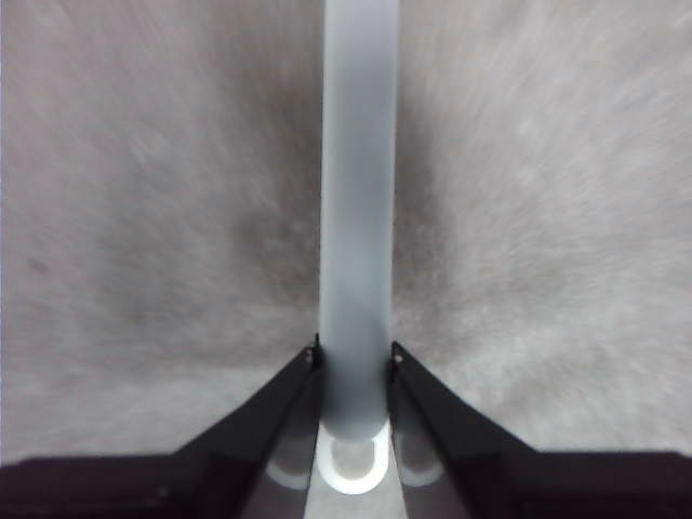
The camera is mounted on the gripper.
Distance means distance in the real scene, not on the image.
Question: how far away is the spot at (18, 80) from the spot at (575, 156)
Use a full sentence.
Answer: The straight-line distance between the spot at (575, 156) and the spot at (18, 80) is 9.9 inches.

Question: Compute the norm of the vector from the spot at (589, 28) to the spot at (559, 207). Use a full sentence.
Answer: The segment joining the spot at (589, 28) and the spot at (559, 207) has a length of 3.6 inches.

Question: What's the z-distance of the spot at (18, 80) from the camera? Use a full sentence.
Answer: In this image, the depth of the spot at (18, 80) is roughly 8.5 inches.

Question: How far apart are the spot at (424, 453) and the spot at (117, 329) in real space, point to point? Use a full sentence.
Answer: The Euclidean distance from the spot at (424, 453) to the spot at (117, 329) measures 6.0 inches.

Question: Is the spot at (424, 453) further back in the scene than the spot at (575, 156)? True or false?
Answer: False

